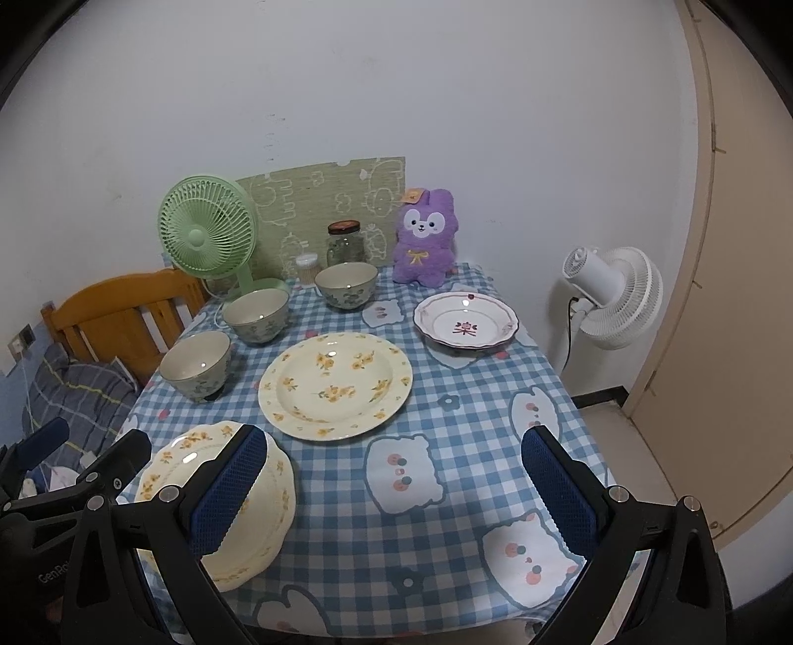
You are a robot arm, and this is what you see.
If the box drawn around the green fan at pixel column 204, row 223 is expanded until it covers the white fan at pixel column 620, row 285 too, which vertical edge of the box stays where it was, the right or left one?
left
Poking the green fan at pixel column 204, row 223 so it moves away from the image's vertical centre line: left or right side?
right
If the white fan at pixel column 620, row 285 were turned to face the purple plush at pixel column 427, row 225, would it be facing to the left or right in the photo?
left
